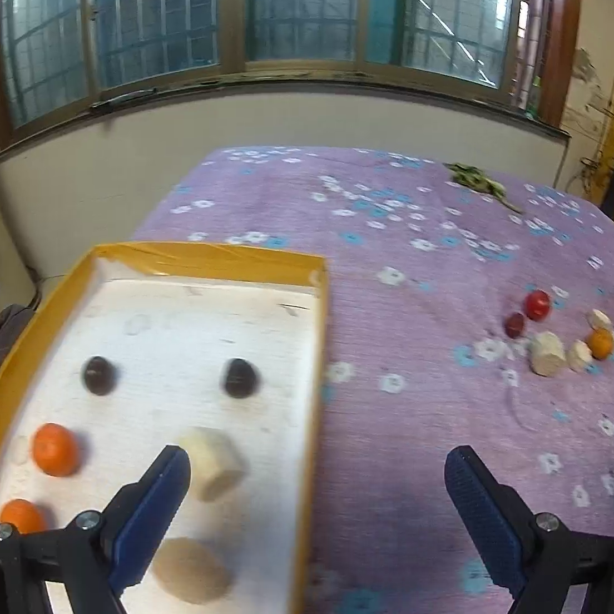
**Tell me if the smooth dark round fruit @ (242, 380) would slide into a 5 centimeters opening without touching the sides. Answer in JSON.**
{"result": true}

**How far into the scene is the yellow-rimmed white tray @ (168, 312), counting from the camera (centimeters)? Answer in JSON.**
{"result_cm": 27.4}

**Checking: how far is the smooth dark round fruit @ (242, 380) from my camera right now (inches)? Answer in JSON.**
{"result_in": 8.7}

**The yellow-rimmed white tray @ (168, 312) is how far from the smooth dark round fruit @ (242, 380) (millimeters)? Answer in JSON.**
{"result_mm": 109}

